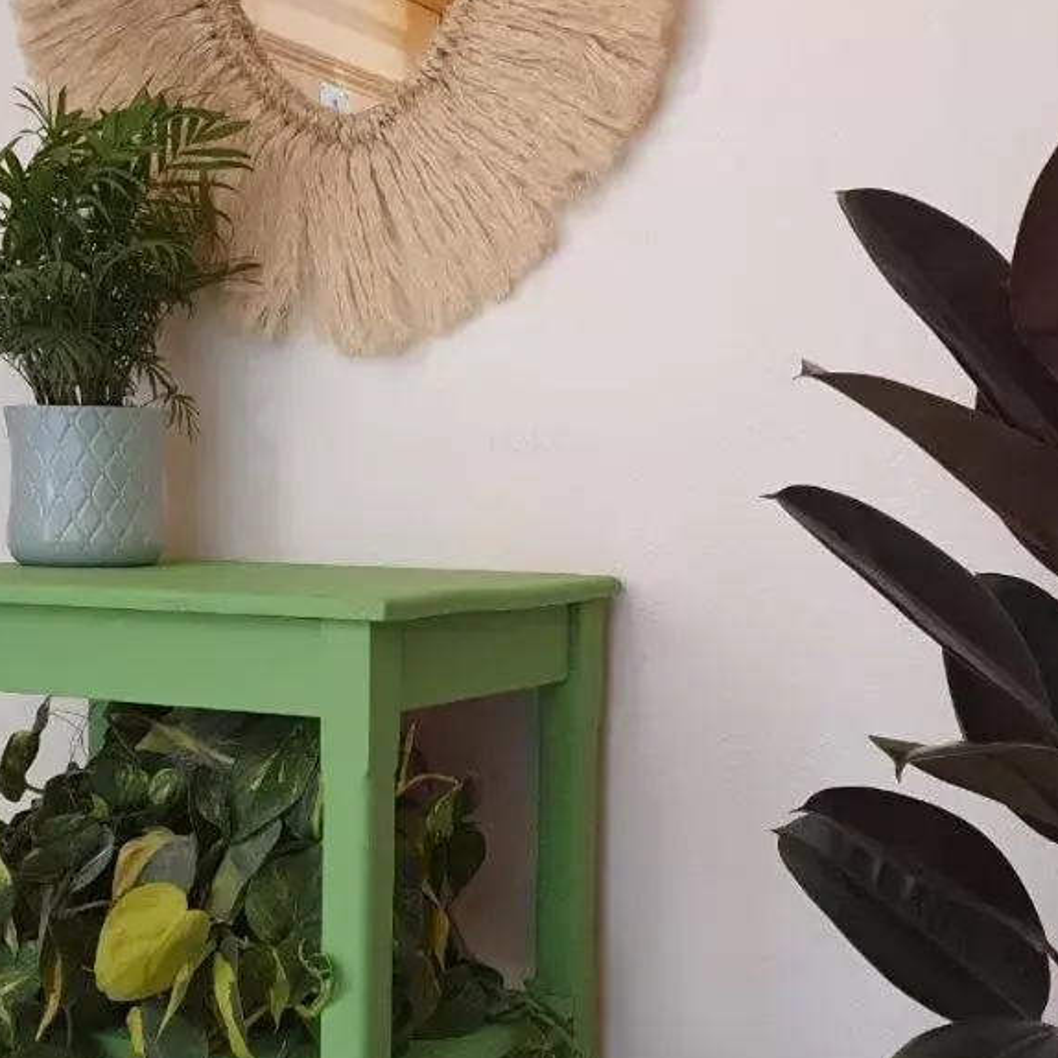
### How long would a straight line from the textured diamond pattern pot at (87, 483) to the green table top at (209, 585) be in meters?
0.19 metres

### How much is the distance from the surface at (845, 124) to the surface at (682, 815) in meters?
0.45 metres

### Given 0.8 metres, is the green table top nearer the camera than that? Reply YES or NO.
NO

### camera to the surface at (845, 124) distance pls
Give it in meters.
1.50 metres

